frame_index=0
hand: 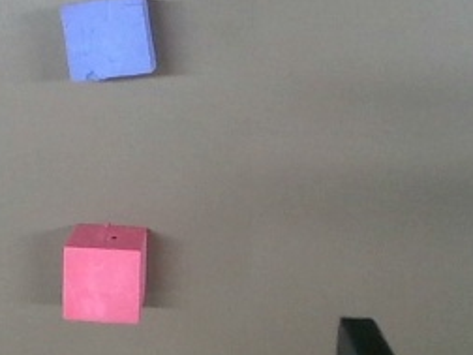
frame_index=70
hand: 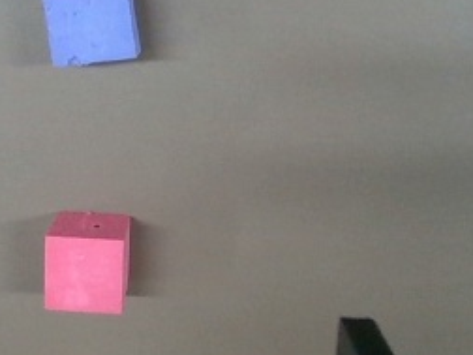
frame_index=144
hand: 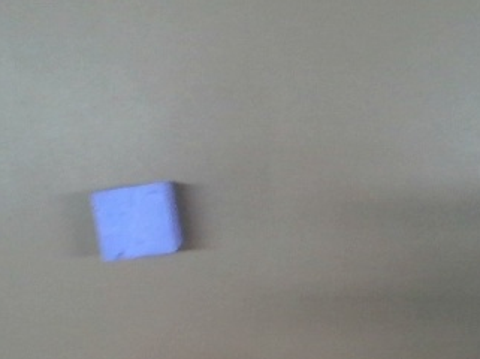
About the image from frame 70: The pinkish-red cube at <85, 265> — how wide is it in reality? about 6.7 centimeters
